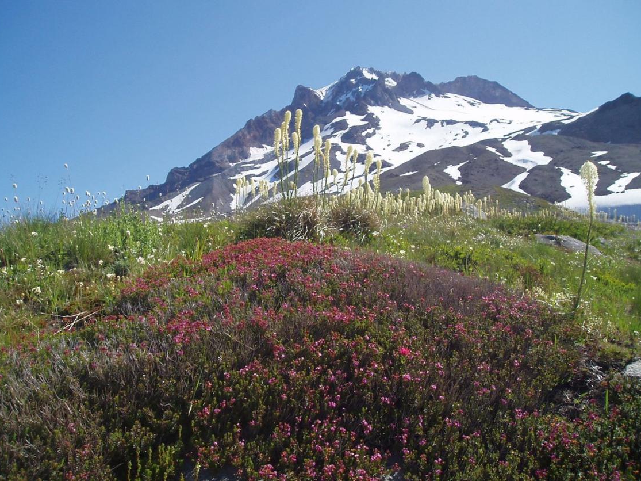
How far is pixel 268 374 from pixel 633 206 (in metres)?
84.6

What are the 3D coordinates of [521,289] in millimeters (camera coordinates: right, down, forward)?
(2620, 633, 5221)

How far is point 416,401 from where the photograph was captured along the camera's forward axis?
2.65 metres

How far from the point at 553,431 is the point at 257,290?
2726 mm

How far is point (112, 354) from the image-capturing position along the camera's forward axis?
2.81 meters

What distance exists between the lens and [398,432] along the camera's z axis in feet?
8.53

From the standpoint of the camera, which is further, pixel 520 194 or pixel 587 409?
pixel 520 194

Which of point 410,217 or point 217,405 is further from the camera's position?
point 410,217

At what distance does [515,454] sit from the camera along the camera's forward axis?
2.38 meters

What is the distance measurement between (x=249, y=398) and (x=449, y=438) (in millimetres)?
1270

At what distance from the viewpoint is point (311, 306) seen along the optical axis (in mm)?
3588

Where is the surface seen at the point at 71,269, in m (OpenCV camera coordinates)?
(-3.61, 0.42, 5.82)

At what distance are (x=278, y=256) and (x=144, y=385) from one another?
8.77 ft

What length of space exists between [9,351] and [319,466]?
8.00ft

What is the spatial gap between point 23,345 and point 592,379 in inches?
180

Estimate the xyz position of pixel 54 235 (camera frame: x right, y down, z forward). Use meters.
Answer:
(-4.31, -0.08, 6.50)

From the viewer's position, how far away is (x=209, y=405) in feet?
8.24

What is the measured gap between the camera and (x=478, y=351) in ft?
10.3

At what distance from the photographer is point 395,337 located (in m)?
3.19

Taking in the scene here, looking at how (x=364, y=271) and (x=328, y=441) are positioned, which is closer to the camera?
(x=328, y=441)

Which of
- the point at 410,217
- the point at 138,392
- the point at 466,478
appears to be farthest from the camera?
the point at 410,217

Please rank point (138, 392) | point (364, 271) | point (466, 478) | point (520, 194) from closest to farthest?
point (466, 478) → point (138, 392) → point (364, 271) → point (520, 194)

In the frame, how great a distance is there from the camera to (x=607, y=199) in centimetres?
7546
